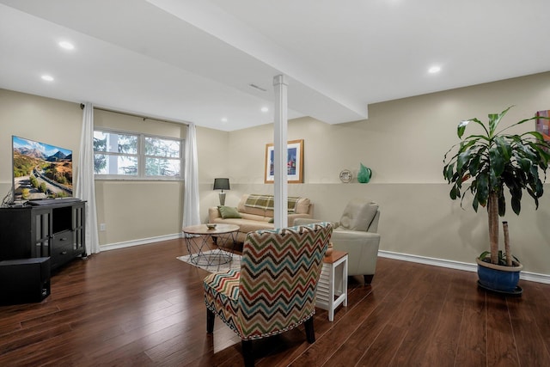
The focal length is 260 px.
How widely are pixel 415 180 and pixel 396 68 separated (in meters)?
1.78

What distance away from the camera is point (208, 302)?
6.38 feet

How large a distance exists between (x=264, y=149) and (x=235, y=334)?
4.43 meters

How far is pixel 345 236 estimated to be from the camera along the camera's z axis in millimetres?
2902

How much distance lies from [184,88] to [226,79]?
3.76 feet

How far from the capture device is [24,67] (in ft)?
9.86

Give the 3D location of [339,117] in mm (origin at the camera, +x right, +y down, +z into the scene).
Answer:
(1111, -1133, 4379)

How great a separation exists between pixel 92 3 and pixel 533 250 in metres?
5.03

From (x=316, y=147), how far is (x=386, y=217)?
187 cm

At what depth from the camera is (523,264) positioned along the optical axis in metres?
3.20

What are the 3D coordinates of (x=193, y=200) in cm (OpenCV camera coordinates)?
(-180, 38, 568)

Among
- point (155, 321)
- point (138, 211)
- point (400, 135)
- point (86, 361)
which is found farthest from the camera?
point (138, 211)

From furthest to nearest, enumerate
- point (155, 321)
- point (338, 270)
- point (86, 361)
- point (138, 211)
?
point (138, 211) > point (338, 270) > point (155, 321) > point (86, 361)

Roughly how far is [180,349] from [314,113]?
11.7 feet

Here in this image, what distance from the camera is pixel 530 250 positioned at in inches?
124

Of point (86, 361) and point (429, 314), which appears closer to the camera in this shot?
point (86, 361)

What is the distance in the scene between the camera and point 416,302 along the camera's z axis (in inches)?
99.7

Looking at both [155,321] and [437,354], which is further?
[155,321]

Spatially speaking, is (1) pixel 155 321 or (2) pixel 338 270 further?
(2) pixel 338 270

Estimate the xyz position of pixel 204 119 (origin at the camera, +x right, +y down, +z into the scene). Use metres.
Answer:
(-1.53, -1.37, 5.51)

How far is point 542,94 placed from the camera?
10.3 feet

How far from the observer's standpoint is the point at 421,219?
12.6 ft

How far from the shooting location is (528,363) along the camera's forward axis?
1.67 meters
